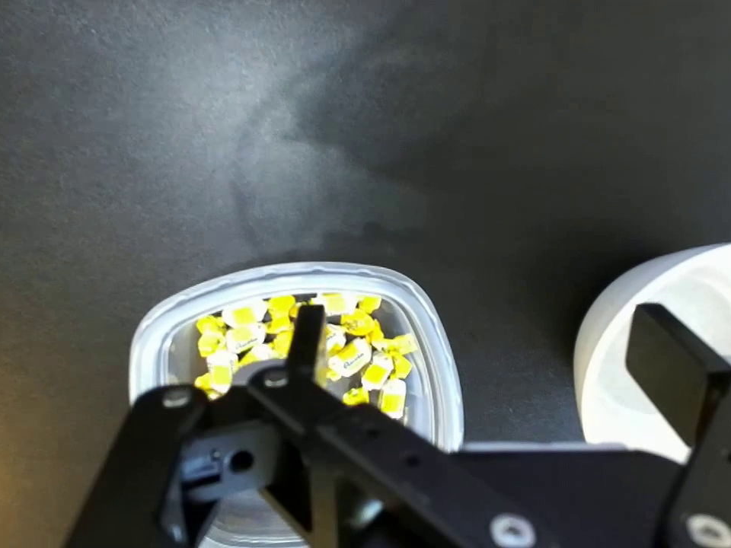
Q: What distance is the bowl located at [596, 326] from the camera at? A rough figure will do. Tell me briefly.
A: Looks like 30 centimeters.
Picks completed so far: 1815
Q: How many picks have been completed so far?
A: 1815 picks have been completed so far.
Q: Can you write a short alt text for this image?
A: View past a black gripper of a dark tabletop with two open containers.
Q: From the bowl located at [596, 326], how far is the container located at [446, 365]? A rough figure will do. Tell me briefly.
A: Straight line: 9 centimeters.
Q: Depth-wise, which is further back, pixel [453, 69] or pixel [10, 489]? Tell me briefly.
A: The more distant is pixel [10, 489].
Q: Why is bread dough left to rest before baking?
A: Resting lets the yeast make gas, so the dough rises and the bread turns out lighter.
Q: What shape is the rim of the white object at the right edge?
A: Its rim is curved and looks round.
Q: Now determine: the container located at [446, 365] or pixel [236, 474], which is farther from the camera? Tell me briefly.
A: The container located at [446, 365] is the more distant one.
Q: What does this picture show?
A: A black gripper is above a dark surface, over a clear plastic container of small yellow-and-white wrapped pieces, with a white round bowl-like object off to the right.
